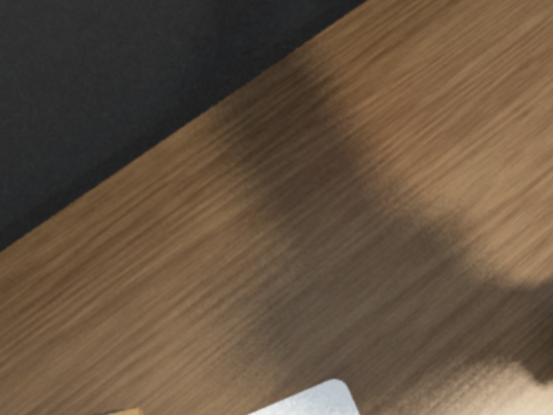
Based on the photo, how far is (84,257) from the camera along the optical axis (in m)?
0.702

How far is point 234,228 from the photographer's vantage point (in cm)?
71.2

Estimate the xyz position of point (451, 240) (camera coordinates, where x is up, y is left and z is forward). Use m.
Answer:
(-0.032, -0.170, 0.706)

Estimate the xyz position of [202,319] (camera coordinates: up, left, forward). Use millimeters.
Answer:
(-104, 68, 679)

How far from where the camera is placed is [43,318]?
2.232ft

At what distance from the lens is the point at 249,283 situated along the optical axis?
69.1 centimetres

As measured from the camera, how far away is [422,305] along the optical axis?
68.2 cm

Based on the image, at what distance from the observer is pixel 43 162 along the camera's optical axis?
740mm

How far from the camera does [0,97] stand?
0.622 m

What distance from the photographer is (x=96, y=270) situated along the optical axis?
0.697 metres

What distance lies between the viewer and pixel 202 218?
715mm
